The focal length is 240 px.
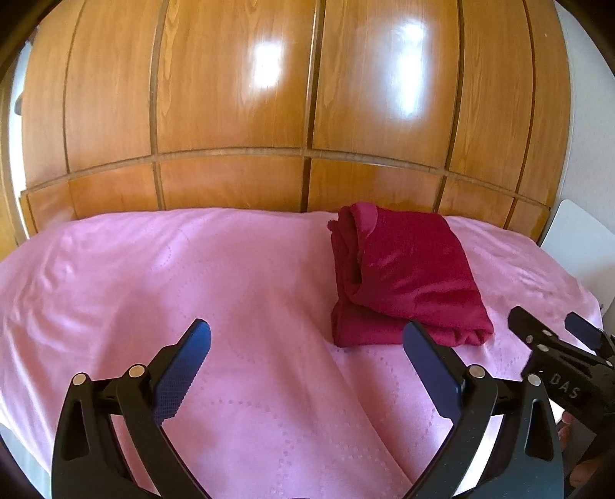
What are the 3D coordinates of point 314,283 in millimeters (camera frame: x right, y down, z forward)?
(11, 39, 328)

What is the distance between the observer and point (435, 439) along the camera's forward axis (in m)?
0.148

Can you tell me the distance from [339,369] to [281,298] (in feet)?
0.393

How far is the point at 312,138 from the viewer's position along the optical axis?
19.32 inches

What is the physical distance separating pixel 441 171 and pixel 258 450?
69.4 centimetres

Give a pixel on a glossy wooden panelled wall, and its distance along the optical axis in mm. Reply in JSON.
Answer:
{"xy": [307, 96], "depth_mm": 434}

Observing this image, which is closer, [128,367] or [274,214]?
[128,367]

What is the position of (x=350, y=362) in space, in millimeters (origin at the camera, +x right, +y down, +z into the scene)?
(46, 114, 231)

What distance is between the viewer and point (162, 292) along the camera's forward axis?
0.895 feet

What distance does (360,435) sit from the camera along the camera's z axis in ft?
0.508

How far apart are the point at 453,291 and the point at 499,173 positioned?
1.966 ft

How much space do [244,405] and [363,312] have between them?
6.22 inches

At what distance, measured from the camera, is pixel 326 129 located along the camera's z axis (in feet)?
1.580

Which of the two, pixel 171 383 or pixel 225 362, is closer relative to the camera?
pixel 171 383

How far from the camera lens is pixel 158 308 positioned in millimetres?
250

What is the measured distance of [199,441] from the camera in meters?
0.133

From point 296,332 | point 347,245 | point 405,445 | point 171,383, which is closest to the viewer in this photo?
point 171,383

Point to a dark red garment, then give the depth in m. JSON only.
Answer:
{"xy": [407, 276], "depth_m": 0.267}

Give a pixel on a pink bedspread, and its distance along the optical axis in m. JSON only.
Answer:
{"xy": [191, 276], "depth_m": 0.309}

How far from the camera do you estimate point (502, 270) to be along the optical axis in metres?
0.391
